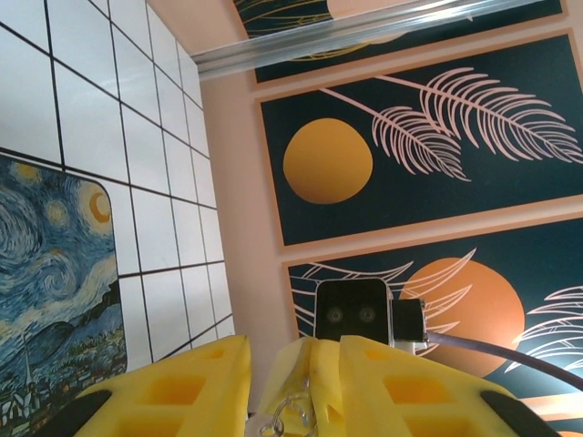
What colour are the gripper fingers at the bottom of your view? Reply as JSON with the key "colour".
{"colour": "yellow"}
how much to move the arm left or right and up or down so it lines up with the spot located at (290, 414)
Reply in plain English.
Go 0.1 centimetres to the left and 2.6 centimetres down.
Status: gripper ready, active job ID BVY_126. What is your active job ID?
Your active job ID is BVY_126.
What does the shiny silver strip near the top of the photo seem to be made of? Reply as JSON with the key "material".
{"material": "metal"}
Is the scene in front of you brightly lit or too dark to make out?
Brightly lit.
